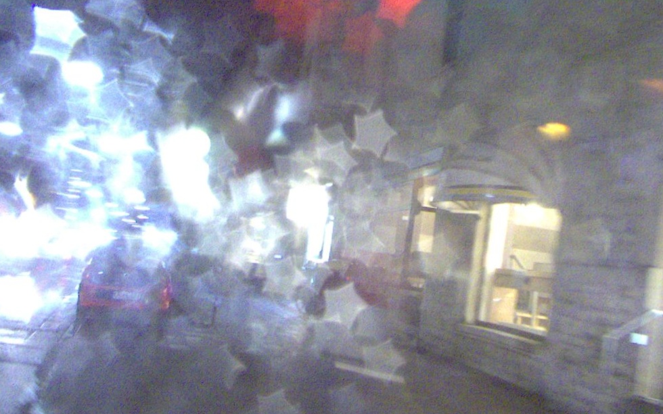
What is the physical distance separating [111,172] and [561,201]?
25.8 m

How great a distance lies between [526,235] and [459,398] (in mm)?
11197

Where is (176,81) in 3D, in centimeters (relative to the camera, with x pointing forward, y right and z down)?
(671, -157, -121)

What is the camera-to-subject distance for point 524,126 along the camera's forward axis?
9.60 meters

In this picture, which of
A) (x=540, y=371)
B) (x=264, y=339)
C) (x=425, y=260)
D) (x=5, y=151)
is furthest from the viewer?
(x=5, y=151)

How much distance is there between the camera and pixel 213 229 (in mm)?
12133

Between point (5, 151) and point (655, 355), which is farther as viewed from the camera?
point (5, 151)

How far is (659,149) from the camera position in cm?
721

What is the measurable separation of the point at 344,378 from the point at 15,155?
60370 mm

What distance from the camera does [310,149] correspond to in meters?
19.6

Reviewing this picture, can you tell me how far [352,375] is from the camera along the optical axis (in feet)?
26.8

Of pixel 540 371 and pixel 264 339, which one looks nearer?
pixel 540 371

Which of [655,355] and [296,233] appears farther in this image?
[296,233]

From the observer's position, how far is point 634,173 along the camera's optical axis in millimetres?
7507

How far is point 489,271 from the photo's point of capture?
10.8 meters

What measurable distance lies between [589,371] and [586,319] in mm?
567

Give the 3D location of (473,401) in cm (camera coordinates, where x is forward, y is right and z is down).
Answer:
(759, 158, 211)

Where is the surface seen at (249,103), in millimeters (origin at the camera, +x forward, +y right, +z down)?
(12195, -1511, -1807)

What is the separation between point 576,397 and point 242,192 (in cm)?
661

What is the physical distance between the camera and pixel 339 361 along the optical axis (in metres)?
9.18

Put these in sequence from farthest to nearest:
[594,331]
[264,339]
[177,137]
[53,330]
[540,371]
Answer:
1. [264,339]
2. [53,330]
3. [540,371]
4. [594,331]
5. [177,137]

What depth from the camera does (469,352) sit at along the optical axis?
10.3 m

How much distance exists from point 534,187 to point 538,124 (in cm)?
144
